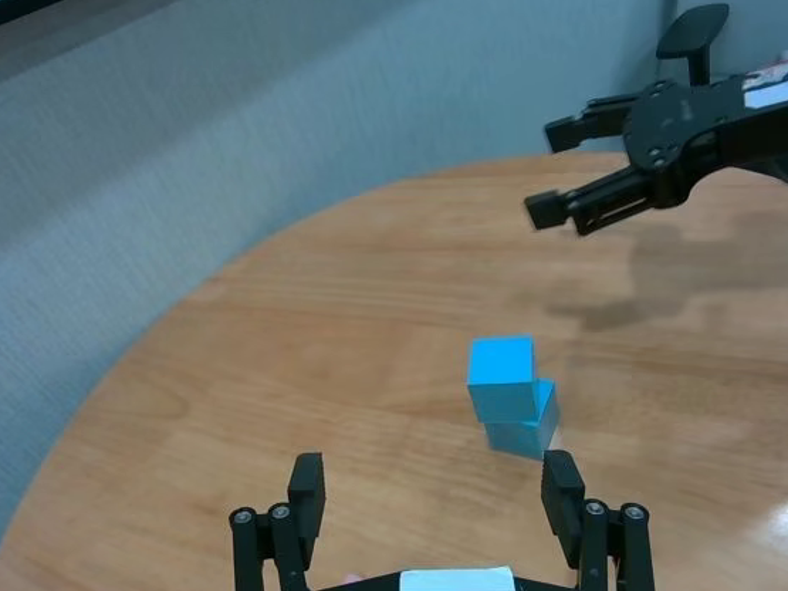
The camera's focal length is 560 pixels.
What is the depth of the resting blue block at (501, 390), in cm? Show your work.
True span ≈ 4.2 cm
Edge pixels: (498, 336), (504, 421)
Apparent span = sqrt((504 - 498)^2 + (421 - 336)^2) = 85 px
Distance from the camera = focal length * true span / apparent span = 560 * 4.2 / 85 = 27.7 cm
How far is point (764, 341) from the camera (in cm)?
30.5
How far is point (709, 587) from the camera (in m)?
0.226
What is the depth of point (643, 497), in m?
0.260
